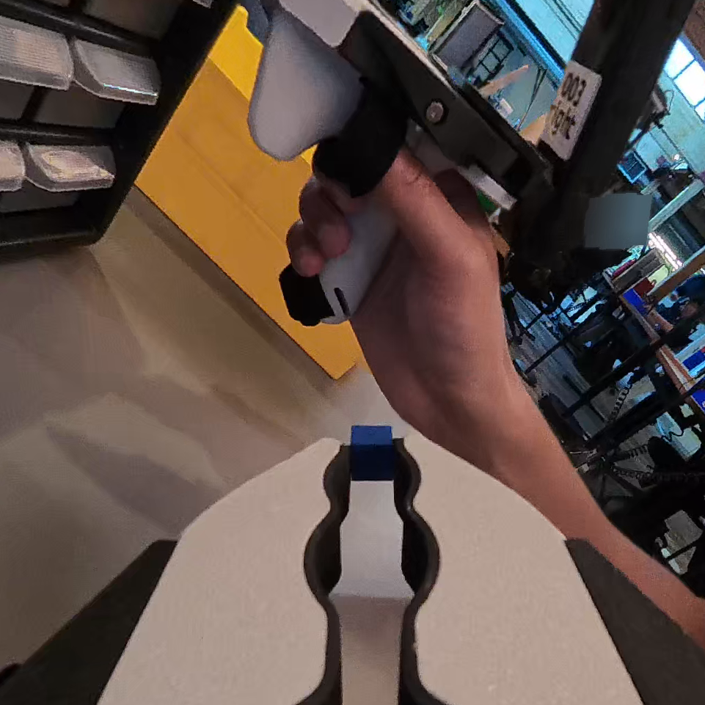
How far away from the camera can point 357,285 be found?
28.7 centimetres

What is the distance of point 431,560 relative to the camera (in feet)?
0.281

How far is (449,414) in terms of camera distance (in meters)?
0.294

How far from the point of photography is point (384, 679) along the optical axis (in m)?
0.262

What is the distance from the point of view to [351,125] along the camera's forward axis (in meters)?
0.244

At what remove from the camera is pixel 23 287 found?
301mm

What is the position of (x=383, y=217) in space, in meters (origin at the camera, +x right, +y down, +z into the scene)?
(0.014, -0.052, 0.271)

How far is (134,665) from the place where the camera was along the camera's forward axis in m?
0.068

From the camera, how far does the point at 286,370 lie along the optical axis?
1.375 feet

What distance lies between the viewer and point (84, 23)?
0.259 meters

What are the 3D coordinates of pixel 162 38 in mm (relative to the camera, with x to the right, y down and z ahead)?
(-83, -132, 307)
